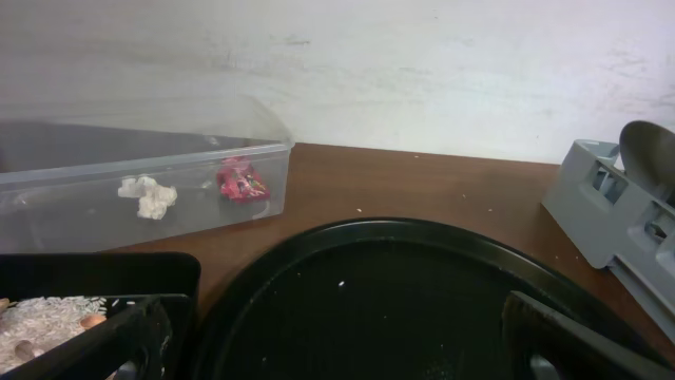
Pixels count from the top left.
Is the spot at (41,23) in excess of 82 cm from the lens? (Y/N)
N

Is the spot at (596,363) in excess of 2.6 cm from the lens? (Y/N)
Y

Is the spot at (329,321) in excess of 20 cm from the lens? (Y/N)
Y

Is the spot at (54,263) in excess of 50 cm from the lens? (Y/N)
N

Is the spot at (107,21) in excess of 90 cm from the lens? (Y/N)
N

